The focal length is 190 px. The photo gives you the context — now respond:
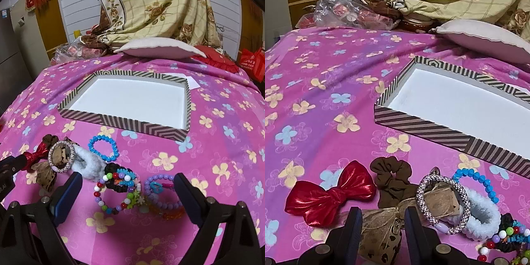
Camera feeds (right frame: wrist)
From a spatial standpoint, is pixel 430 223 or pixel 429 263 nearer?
pixel 429 263

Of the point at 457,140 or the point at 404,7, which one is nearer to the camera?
the point at 457,140

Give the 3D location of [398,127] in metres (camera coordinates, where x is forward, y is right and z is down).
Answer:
(0.299, 0.002, -0.008)

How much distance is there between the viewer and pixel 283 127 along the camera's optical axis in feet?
0.96

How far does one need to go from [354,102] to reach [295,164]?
150 mm

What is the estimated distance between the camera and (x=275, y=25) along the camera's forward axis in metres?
1.18

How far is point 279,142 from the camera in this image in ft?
0.89

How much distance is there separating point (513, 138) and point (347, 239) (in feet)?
1.12

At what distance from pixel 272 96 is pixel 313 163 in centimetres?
20.6

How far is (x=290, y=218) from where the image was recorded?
18.9cm

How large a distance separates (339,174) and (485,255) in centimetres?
21.0

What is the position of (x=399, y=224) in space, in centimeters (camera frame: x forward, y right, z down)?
(18.5, 0.2, 9.5)

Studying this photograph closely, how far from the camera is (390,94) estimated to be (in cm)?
33.7

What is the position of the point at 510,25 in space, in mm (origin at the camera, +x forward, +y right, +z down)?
(789, 601, -592)

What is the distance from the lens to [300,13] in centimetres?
105.4

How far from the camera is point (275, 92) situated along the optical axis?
374mm

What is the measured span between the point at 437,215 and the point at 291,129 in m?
0.26

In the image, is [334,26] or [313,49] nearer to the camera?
[313,49]

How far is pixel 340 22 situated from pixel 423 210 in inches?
35.03

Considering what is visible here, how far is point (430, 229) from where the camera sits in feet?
0.29

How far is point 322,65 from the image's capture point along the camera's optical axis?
0.47 m

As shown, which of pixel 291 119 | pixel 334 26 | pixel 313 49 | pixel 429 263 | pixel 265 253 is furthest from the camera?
pixel 334 26

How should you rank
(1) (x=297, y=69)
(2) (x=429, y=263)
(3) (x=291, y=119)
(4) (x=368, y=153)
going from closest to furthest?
(2) (x=429, y=263) → (4) (x=368, y=153) → (3) (x=291, y=119) → (1) (x=297, y=69)
